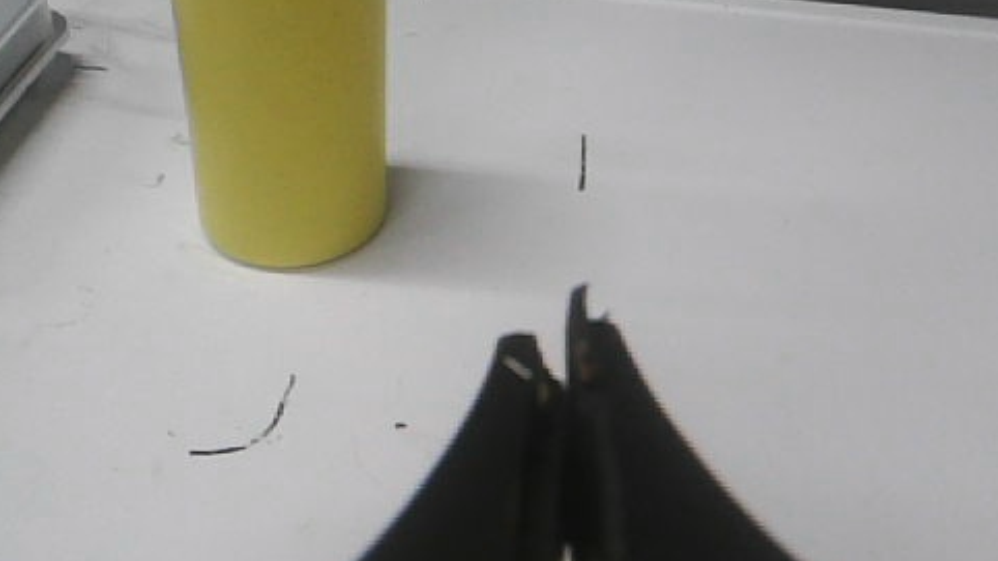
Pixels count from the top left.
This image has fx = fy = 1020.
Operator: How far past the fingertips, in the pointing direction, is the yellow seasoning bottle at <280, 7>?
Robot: about 17.5 centimeters
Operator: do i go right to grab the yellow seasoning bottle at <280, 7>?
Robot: no
